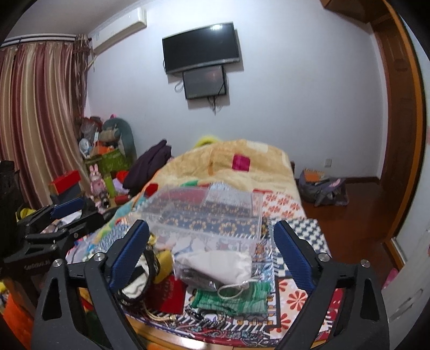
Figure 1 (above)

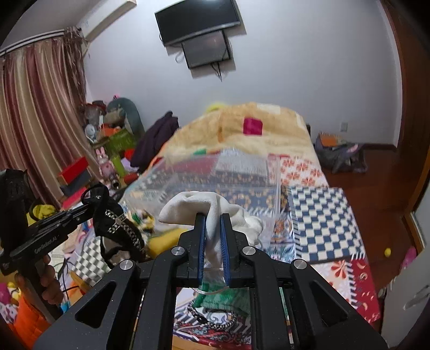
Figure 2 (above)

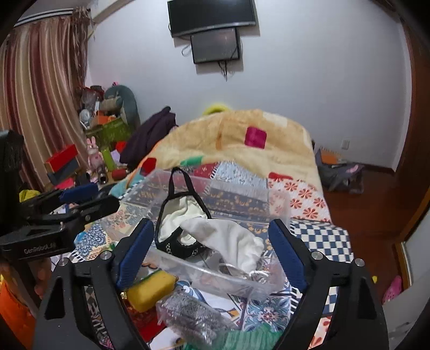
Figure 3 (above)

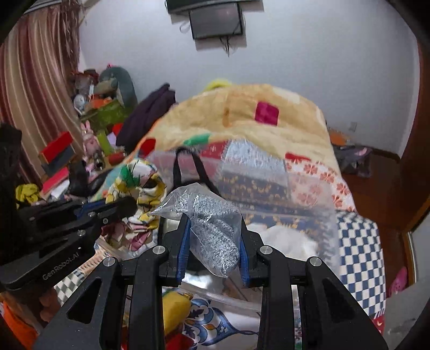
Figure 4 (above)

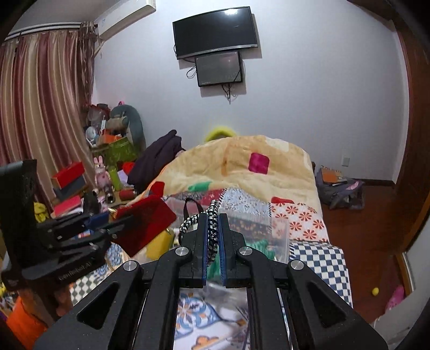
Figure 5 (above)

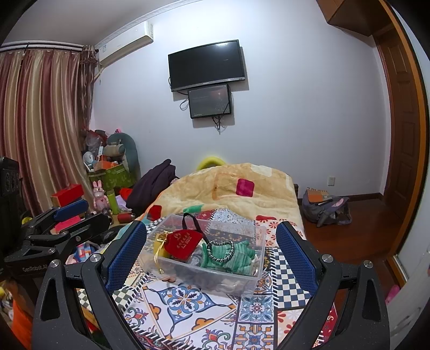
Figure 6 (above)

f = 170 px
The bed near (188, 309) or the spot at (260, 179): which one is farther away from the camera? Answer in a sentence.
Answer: Between the bed near (188, 309) and the spot at (260, 179), the more distant from the lens is the spot at (260, 179).
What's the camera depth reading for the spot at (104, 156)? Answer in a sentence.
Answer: The z-distance from the camera to the spot at (104, 156) is 1.647 m.
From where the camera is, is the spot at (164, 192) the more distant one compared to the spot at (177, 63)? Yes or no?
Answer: No
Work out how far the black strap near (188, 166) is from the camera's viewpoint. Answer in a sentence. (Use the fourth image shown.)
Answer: The estimated depth of the black strap near (188, 166) from the camera is 0.229 m.
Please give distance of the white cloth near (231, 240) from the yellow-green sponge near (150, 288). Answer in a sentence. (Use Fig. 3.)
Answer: The distance from the white cloth near (231, 240) to the yellow-green sponge near (150, 288) is 0.115 m.
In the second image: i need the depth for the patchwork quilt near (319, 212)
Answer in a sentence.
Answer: The distance from the camera to the patchwork quilt near (319, 212) is 0.254 m.
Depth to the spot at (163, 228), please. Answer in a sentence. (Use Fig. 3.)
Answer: From the lens, the spot at (163, 228) is about 0.265 m away.
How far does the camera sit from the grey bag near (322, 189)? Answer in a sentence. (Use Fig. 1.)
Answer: The distance from the camera to the grey bag near (322, 189) is 1.165 m.
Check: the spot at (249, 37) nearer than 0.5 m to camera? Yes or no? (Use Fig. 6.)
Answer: No
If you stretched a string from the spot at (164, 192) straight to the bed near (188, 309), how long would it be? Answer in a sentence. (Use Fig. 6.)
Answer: The real-world distance between the spot at (164, 192) and the bed near (188, 309) is approximately 0.745 m.
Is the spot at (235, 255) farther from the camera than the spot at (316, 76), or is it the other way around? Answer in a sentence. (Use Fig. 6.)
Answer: For the spot at (235, 255) versus the spot at (316, 76), the deeper object is the spot at (316, 76).
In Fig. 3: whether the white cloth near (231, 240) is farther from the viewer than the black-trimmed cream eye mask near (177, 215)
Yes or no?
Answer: No
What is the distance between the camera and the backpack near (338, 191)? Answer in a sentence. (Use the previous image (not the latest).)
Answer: In camera coordinates, the backpack near (338, 191) has a depth of 1.018 m.
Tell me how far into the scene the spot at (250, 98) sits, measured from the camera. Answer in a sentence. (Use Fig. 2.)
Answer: In camera coordinates, the spot at (250, 98) has a depth of 1.357 m.
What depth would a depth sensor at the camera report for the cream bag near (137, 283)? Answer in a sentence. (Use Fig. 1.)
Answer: The depth at the cream bag near (137, 283) is 0.190 m.
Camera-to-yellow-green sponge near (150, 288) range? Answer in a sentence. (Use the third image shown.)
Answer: The depth at the yellow-green sponge near (150, 288) is 0.158 m.
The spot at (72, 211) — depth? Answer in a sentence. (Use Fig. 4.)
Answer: The range from the camera to the spot at (72, 211) is 0.118 m.
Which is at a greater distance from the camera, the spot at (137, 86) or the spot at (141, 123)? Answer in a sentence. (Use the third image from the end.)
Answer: Measured from the camera, the farther of the spot at (137, 86) and the spot at (141, 123) is the spot at (137, 86).
